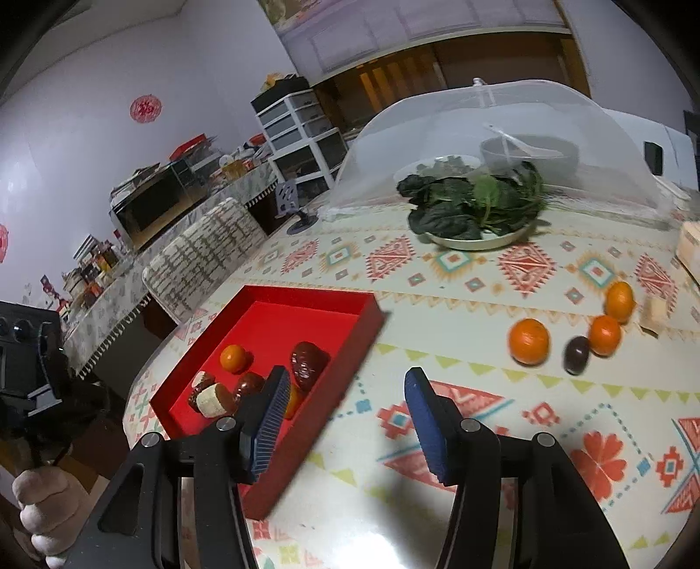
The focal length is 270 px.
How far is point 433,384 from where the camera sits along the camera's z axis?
20.3cm

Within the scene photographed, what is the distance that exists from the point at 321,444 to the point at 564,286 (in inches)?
10.91

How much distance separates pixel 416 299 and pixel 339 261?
0.161 m

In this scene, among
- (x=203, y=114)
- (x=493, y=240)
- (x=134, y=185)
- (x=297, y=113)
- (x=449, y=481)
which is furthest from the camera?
(x=203, y=114)

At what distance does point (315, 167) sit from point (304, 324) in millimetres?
1346

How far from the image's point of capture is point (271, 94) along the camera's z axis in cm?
115.2

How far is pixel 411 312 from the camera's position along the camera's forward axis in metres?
0.272

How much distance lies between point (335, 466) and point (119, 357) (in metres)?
1.742

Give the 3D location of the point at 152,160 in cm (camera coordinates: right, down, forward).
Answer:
(-130.5, -95.8, 127.7)

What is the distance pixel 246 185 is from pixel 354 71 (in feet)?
3.220

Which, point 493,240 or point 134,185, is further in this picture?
point 134,185

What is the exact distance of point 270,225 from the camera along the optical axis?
1.594m

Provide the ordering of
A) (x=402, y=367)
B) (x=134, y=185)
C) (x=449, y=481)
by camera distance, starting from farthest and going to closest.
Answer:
(x=134, y=185)
(x=402, y=367)
(x=449, y=481)

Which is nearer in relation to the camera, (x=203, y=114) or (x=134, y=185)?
(x=134, y=185)

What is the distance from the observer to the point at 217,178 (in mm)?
1379

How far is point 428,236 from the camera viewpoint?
34.3 centimetres

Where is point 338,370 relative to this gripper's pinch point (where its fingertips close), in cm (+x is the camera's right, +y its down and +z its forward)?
(-0.7, 2.1, 9.2)

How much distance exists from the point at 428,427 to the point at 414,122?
54.5 centimetres

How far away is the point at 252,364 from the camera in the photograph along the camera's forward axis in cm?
30.2

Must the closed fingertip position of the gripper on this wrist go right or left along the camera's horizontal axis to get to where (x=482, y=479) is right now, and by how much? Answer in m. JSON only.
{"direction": "right", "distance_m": 0.034}

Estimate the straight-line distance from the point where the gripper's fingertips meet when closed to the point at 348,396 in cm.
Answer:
10.8

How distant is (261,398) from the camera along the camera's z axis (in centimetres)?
9.1

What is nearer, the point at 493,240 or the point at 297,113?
the point at 493,240

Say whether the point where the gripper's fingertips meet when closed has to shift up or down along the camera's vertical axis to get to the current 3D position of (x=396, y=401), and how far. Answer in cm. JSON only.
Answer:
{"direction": "down", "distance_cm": 4.4}

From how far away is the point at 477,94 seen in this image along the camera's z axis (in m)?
0.334

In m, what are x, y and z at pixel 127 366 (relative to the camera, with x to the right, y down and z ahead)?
(-1.377, 0.406, 1.248)

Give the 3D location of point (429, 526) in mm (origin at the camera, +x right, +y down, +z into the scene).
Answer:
(54, 143, 121)
